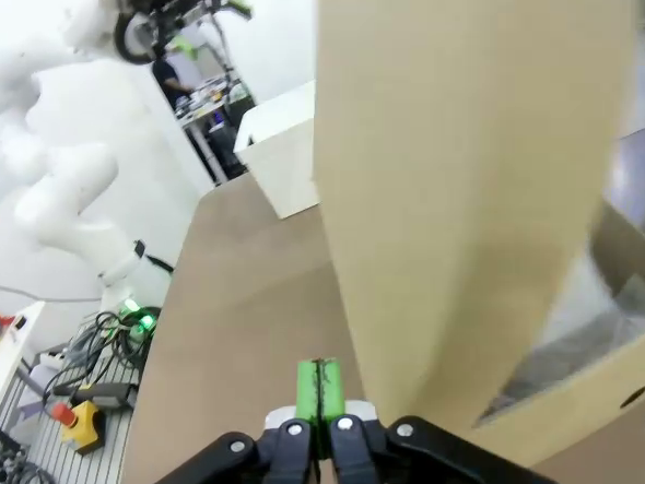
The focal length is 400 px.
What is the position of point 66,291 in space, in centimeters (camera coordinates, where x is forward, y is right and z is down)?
(193.1, -146.6, 27.4)

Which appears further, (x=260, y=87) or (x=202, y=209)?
(x=260, y=87)

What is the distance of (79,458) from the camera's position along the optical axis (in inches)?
22.97

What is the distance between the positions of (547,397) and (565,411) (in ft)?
0.112

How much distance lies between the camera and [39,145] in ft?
2.137

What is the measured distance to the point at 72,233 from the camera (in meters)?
0.674

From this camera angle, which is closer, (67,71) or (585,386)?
(585,386)

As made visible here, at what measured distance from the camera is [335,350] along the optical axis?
40.2cm

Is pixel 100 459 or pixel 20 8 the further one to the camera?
pixel 20 8

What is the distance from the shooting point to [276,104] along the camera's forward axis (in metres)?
0.765

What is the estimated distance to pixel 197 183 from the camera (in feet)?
6.379

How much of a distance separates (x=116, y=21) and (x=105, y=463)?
0.721 m

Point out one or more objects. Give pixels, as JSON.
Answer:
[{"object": "lid", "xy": [466, 175]}]

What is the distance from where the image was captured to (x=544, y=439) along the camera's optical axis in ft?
0.642

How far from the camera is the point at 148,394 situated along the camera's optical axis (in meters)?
0.456

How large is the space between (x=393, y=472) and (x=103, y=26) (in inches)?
25.40

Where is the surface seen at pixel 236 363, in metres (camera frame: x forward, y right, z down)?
(0.443, -0.101, 0.142)

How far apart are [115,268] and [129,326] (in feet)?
0.409
